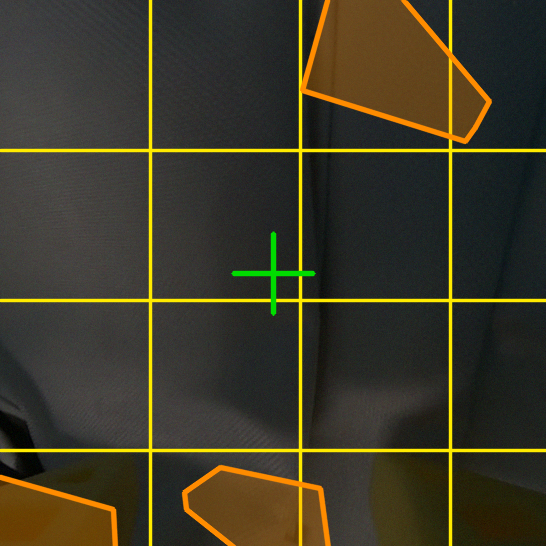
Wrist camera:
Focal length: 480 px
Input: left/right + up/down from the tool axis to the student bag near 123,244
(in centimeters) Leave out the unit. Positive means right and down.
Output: (-2.7, -3.9)
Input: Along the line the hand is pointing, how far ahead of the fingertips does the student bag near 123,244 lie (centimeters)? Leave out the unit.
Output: 2.5
